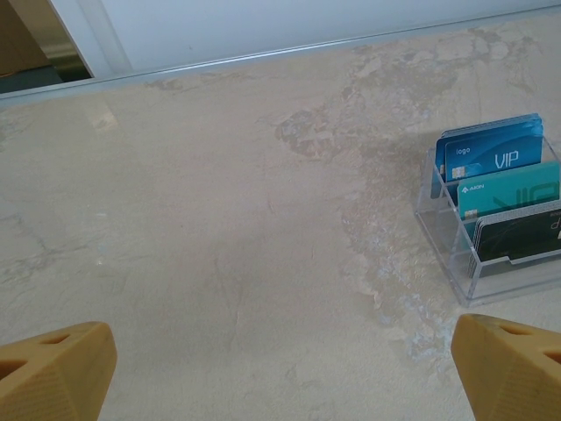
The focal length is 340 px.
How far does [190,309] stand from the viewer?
0.939 feet

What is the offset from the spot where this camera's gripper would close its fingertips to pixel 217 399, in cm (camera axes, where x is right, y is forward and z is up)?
(-4.4, 15.4, -10.5)

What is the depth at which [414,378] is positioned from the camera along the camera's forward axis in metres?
0.247

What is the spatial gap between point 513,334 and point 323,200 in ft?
0.871

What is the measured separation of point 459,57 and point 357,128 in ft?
0.657

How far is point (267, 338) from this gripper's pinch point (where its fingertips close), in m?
0.189

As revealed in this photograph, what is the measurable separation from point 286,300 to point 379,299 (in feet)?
0.254

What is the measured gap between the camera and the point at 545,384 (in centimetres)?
6.2

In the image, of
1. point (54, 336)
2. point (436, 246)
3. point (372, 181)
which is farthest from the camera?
point (372, 181)

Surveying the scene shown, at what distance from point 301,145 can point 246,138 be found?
0.064 meters

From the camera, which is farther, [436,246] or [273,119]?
[273,119]

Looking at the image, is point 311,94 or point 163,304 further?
point 311,94

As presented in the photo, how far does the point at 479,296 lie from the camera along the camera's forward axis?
10.74 inches

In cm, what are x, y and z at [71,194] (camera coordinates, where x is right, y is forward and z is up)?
(-22.1, 36.4, 1.5)

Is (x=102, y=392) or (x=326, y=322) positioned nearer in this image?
(x=102, y=392)

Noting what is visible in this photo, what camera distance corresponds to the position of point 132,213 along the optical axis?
345 millimetres

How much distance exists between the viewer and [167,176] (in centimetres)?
36.9

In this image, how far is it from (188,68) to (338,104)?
0.721 ft

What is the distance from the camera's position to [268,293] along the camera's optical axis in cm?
29.0

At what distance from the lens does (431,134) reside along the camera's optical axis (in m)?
0.380

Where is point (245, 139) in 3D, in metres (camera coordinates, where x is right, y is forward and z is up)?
(-0.036, 0.394, 0.080)

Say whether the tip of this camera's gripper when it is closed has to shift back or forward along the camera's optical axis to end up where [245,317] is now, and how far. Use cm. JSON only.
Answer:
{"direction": "forward", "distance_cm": 18.6}

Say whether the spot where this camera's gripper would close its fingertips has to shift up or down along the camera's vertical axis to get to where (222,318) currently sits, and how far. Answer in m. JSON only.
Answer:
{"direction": "down", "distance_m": 0.056}

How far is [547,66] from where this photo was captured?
433 millimetres

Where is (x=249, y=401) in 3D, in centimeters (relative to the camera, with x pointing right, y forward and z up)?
(-2.0, 24.5, -14.0)

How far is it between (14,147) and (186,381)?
1.176 feet

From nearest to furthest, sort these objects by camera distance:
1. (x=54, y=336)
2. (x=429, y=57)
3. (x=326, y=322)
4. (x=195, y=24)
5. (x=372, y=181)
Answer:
(x=54, y=336) < (x=326, y=322) < (x=372, y=181) < (x=429, y=57) < (x=195, y=24)
